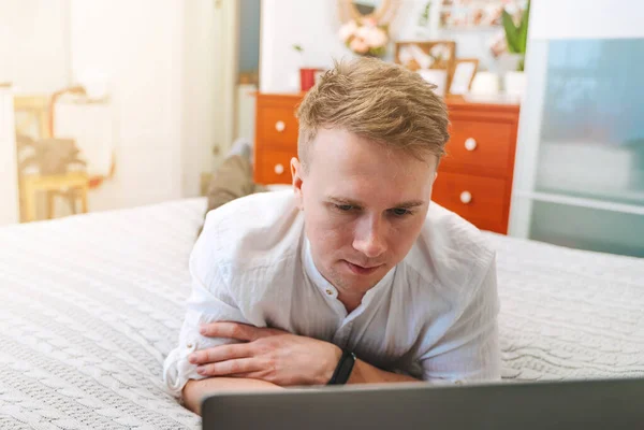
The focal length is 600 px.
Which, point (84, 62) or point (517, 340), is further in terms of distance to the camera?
point (84, 62)

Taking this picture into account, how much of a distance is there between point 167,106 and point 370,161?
12.2 ft

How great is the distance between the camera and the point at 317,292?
106cm

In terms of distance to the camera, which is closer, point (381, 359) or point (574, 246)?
point (381, 359)

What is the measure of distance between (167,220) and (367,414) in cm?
175

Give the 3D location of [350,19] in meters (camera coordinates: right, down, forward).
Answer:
(0.16, -1.11, 3.42)

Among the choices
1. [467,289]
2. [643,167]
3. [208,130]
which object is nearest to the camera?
[467,289]

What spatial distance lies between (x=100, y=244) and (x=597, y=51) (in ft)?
6.49

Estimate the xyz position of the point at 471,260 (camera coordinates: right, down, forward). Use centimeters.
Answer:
(25, 8, 102)

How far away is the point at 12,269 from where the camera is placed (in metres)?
1.48

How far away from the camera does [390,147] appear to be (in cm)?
81

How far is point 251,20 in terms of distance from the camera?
495cm

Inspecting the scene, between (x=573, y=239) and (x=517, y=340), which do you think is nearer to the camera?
(x=517, y=340)

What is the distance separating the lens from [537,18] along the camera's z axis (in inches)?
96.7

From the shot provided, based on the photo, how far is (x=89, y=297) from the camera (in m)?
1.34

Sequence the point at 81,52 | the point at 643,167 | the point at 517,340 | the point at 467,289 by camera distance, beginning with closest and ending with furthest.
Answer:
the point at 467,289 → the point at 517,340 → the point at 643,167 → the point at 81,52

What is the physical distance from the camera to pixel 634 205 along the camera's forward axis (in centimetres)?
234

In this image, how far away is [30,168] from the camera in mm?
3463

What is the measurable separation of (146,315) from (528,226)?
1.81 meters

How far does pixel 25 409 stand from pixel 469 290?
711 millimetres

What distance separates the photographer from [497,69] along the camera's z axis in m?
3.01

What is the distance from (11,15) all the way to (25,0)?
12 centimetres

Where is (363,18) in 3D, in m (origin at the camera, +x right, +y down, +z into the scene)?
(0.23, -1.08, 3.31)
